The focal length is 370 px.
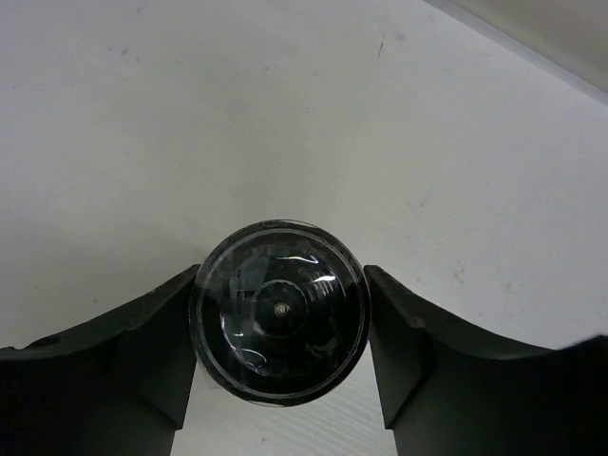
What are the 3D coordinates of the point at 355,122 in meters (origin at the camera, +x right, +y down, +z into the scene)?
(0.046, -0.087, 0.289)

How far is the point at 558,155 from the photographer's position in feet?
1.030

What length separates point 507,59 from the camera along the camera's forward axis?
1.061 feet

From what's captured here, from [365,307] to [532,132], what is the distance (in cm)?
28.2

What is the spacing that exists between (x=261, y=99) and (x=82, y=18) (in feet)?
0.469

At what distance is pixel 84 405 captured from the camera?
65 millimetres

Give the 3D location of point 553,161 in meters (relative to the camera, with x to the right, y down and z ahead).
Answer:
(0.218, -0.061, 0.312)

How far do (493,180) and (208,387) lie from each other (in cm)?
26.7

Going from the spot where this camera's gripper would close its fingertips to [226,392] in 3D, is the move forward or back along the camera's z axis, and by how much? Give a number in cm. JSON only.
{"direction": "forward", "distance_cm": 9.0}

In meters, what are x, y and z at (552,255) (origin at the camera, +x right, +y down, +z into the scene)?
(0.206, 0.018, 0.296)

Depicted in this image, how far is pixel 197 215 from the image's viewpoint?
0.842ft

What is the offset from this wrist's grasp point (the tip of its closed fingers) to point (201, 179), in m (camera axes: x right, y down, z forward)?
(-0.062, -0.055, 0.112)

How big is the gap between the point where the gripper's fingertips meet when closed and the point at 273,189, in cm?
12.9

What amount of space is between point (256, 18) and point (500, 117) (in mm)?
217

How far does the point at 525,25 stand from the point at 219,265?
37.8cm

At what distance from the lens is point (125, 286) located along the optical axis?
241 millimetres

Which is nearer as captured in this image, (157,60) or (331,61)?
(157,60)

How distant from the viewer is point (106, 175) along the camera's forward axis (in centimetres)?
25.2

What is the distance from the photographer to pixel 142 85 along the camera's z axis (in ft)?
0.876

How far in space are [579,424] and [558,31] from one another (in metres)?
0.415

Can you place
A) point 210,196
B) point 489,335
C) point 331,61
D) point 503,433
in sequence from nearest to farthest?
point 503,433
point 489,335
point 210,196
point 331,61

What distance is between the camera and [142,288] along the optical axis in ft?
0.796

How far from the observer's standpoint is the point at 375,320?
0.404ft

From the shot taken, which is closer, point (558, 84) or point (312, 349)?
point (312, 349)

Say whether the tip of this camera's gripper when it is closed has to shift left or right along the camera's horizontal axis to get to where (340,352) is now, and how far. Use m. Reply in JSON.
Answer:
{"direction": "right", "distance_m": 0.019}

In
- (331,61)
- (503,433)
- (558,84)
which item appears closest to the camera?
(503,433)

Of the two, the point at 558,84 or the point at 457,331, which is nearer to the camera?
the point at 457,331
